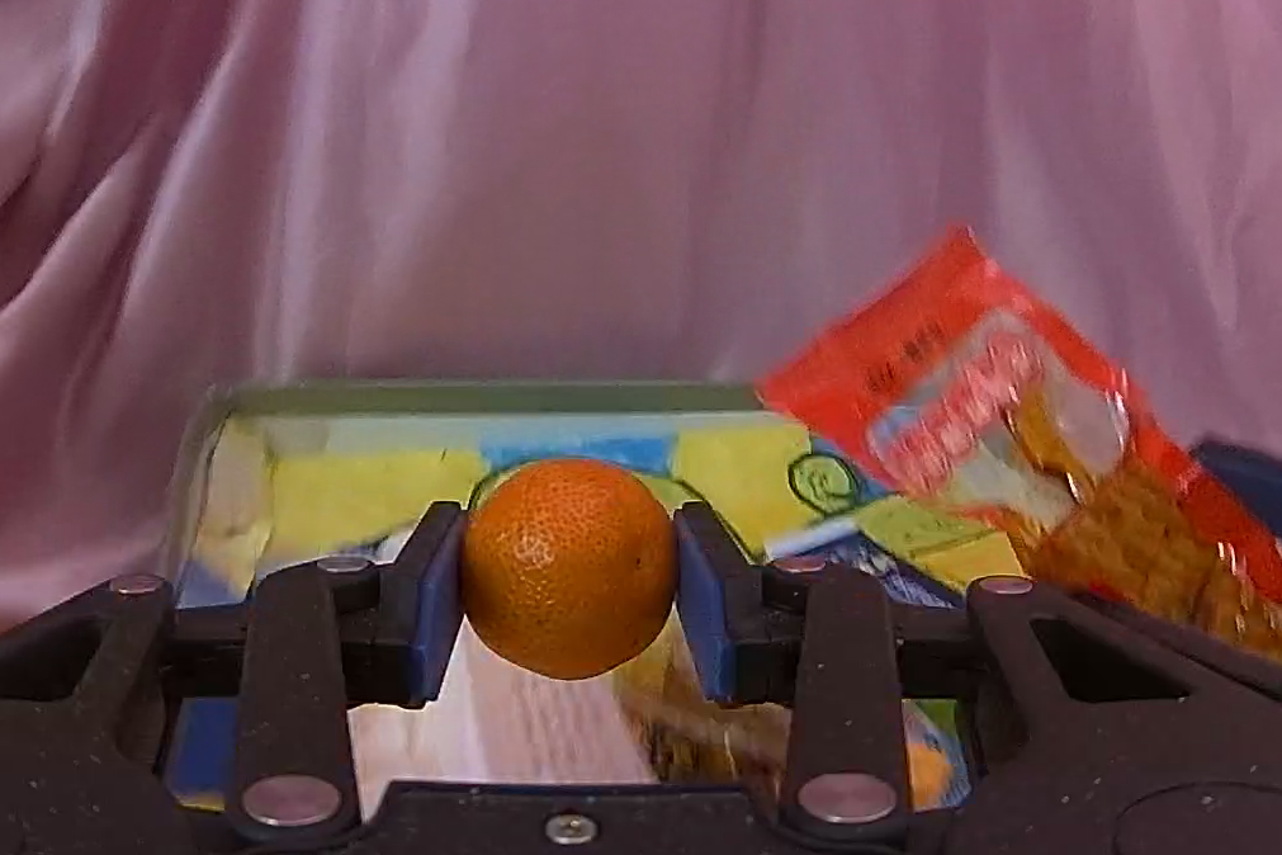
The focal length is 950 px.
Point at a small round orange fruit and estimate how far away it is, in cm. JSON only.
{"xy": [571, 566], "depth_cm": 12.7}
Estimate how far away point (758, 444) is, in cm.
41.6
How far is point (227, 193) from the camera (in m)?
0.356
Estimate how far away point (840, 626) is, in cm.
8.7
